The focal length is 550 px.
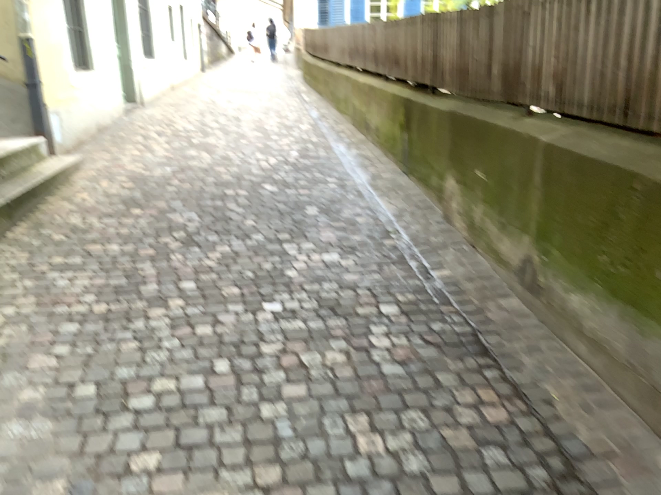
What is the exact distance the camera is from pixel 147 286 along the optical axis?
3018 mm

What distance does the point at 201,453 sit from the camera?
185cm

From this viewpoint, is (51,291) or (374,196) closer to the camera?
(51,291)

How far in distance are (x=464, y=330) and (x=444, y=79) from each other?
2433 millimetres

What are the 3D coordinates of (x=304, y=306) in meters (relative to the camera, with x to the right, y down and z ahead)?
(-0.10, 0.30, 2.84)

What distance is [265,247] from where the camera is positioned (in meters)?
3.58

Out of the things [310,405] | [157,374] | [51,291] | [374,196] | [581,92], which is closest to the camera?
[310,405]

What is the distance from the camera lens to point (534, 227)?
2676mm

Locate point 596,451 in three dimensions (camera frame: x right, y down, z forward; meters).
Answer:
(0.94, 0.70, 1.91)

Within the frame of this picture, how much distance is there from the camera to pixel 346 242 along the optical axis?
371cm

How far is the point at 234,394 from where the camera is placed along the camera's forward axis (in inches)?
84.9

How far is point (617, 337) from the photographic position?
210 cm

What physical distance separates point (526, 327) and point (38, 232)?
317 cm

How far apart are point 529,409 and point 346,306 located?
3.46 ft

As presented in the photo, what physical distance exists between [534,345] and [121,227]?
2.81 m

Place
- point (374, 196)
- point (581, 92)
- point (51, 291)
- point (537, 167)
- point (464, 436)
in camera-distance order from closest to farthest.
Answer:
point (464, 436)
point (581, 92)
point (537, 167)
point (51, 291)
point (374, 196)

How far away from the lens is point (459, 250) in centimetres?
356

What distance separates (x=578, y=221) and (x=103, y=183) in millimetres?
4028

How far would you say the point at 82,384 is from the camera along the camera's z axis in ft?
7.19

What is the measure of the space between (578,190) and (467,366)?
2.86ft

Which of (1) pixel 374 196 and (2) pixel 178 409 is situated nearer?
(2) pixel 178 409

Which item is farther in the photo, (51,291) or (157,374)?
(51,291)

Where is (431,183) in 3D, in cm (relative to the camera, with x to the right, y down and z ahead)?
(87, -53, 448)
